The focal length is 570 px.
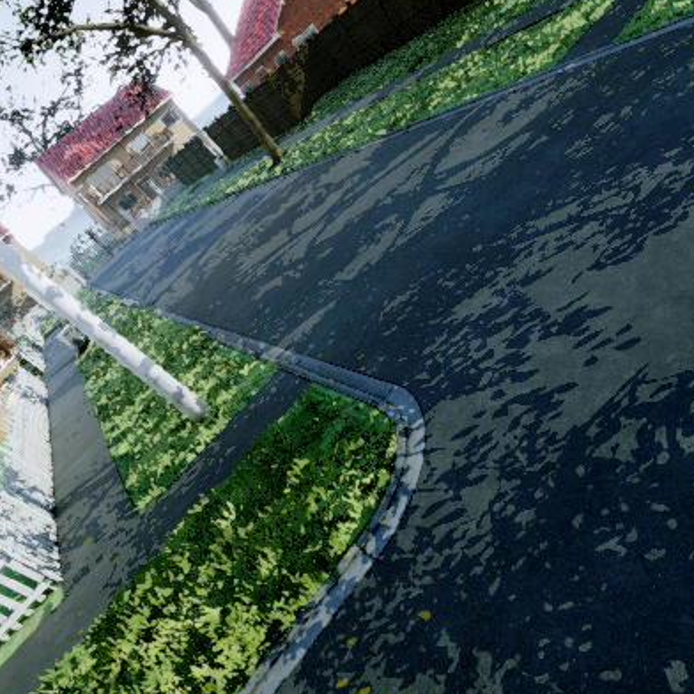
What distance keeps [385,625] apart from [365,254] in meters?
6.67

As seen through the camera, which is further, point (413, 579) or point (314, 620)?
point (314, 620)

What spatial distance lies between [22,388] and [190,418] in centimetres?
1129

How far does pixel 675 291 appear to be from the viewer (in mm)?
4082

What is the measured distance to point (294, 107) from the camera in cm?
2891

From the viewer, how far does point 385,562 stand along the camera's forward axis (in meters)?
4.17

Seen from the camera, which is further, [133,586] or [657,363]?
[133,586]

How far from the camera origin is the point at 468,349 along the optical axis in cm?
544

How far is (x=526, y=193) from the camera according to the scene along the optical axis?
7044 millimetres

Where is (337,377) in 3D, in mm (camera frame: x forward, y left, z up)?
(6923, 78, -387)

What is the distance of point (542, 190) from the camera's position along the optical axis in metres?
6.82

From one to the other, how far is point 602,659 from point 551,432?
163 centimetres

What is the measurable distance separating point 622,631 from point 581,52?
984 cm

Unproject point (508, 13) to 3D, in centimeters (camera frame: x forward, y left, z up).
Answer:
(1505, -438, 884)

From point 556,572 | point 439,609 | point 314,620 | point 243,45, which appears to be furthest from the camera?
point 243,45

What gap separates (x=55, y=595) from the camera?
7711 millimetres

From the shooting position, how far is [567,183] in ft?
21.4

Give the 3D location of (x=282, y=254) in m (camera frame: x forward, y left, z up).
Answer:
(13.23, 1.36, 2.07)

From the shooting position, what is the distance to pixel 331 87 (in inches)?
1165

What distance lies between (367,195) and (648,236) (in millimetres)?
7875

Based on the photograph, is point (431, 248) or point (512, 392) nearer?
point (512, 392)

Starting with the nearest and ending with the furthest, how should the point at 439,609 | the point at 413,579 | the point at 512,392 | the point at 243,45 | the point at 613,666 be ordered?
the point at 613,666, the point at 439,609, the point at 413,579, the point at 512,392, the point at 243,45

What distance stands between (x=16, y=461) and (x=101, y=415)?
2.03m
